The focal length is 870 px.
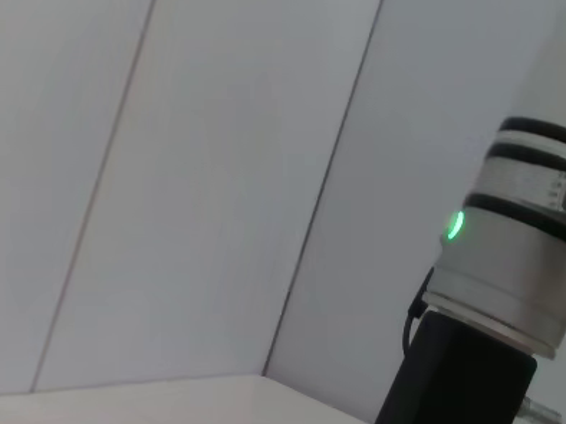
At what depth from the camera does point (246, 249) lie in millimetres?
917

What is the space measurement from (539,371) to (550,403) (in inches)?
1.30

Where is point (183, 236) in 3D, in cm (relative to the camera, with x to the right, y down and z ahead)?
(-9.3, 2.3, 81.3)

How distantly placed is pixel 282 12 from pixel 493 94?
0.872ft

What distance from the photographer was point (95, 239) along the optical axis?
28.01 inches

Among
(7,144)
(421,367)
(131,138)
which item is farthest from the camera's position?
(131,138)

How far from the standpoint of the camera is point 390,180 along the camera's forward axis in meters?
0.996

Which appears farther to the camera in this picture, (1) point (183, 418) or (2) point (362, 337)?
(2) point (362, 337)

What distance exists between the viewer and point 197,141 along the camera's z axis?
788 millimetres

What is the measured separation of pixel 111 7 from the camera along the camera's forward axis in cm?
65.1

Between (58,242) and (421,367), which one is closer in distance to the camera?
(421,367)

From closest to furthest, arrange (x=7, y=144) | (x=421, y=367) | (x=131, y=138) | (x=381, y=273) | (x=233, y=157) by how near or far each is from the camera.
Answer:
(x=421, y=367) → (x=7, y=144) → (x=131, y=138) → (x=233, y=157) → (x=381, y=273)

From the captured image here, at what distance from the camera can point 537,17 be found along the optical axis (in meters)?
0.952

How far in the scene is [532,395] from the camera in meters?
0.918

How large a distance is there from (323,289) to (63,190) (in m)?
0.423

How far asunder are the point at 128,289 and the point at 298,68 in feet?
0.969

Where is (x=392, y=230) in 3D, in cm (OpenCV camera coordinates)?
(12.4, 2.1, 98.8)

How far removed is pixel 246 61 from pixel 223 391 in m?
0.338

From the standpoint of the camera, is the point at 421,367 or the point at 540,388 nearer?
the point at 421,367

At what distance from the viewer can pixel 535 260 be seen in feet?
1.281

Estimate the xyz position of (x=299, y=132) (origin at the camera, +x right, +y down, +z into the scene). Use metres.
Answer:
(0.018, -0.085, 0.941)

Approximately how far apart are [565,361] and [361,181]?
0.292 metres

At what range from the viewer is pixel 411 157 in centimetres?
98.9
